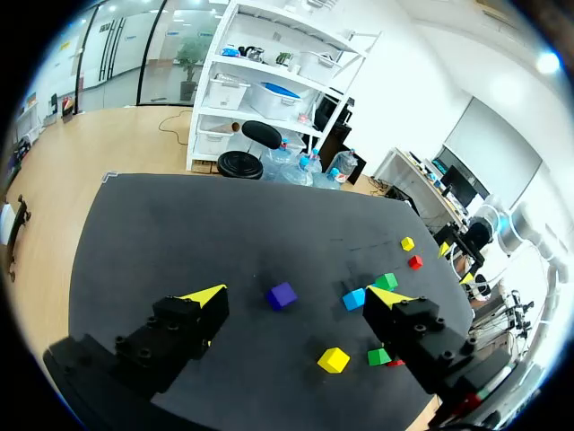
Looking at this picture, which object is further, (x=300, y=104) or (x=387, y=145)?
(x=387, y=145)

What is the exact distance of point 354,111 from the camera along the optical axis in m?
2.060

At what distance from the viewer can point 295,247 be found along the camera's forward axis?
367 mm

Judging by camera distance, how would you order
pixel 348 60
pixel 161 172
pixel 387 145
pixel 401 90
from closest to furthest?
1. pixel 161 172
2. pixel 348 60
3. pixel 401 90
4. pixel 387 145

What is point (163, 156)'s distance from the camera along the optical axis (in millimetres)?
1409

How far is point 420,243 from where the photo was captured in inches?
24.41

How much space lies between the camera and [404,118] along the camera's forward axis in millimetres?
2199

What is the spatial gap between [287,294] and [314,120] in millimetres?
1920

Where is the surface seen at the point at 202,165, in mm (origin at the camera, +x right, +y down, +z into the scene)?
(-835, -480, 1492)

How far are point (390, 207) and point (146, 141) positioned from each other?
88.90 inches

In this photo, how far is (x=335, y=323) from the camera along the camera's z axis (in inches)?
11.22

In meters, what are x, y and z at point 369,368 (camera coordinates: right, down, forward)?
(0.129, 0.263, 0.237)

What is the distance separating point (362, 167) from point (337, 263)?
2.102 metres

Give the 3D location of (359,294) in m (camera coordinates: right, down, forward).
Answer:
(0.114, 0.136, 0.308)

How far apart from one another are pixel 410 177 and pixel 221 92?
129.86 inches

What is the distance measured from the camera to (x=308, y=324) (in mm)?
268

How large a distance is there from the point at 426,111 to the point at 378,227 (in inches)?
115.33

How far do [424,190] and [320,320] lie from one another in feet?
11.262

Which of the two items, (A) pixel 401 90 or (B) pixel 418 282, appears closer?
(B) pixel 418 282

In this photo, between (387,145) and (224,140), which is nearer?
(224,140)

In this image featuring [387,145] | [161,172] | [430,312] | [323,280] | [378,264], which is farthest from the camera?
[387,145]

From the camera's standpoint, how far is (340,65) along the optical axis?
1072mm

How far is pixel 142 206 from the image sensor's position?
268 millimetres
